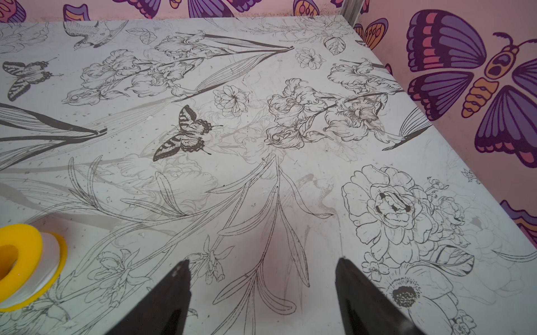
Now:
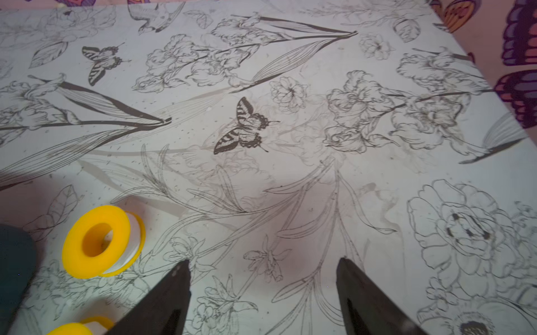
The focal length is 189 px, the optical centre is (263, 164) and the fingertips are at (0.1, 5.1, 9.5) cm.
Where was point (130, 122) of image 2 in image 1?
[57, 135]
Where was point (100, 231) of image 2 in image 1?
[6, 256]
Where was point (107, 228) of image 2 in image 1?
[14, 251]
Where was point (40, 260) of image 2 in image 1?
out of view
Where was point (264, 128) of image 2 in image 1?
[207, 133]
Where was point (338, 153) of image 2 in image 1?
[279, 150]
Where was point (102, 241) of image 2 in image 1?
[9, 269]
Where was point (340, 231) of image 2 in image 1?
[282, 222]
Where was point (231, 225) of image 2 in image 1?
[169, 230]
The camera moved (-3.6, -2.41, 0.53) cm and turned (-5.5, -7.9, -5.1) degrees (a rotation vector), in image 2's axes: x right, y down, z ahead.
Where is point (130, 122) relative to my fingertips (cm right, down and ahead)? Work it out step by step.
Match in image 1: (57, 135)
Lens distortion: small
Without the rotation = (57, 135) rotated by (5.5, 7.9, 5.1) degrees = (107, 106)
Shift in x = 107 − 130 = -23 px
Pixels from centre = 107 − 263 = -156 px
Depth = (focal length × move right − pixels from centre × move ahead) / shift = (189 × (-3.6) − (-156) × 0.53) / (-23) = (-680.4 − (-82.68)) / (-23) = -597.72 / (-23) = 26.0 cm
Right of the camera ≈ -18.3 cm
Down from the camera ≈ -5.4 cm
Offset = (right, down, depth) − fingertips = (-18.3, -5.4, 26.0) − (0.1, 5.1, 9.5) = (-18.4, -10.5, 16.5) cm
Would the fingertips close on that exact spot? no
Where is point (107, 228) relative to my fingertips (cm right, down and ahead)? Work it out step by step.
Match in image 1: (14, 251)
Lens distortion: small
Without the rotation = (14, 251) rotated by (5.5, 7.9, 5.1) degrees = (76, 202)
Shift in x = 76 − 107 = -31 px
Pixels from centre = 76 − 263 = -187 px
Depth = (focal length × move right − pixels from centre × move ahead) / shift = (189 × (-3.6) − (-187) × 0.53) / (-31) = (-680.4 − (-99.11)) / (-31) = -581.29 / (-31) = 18.8 cm
Right of the camera ≈ -15.6 cm
Down from the camera ≈ 5.9 cm
Offset = (right, down, depth) − fingertips = (-15.6, 5.9, 18.8) − (0.1, 5.1, 9.5) = (-15.7, 0.8, 9.3) cm
Would the fingertips close on that exact spot? no
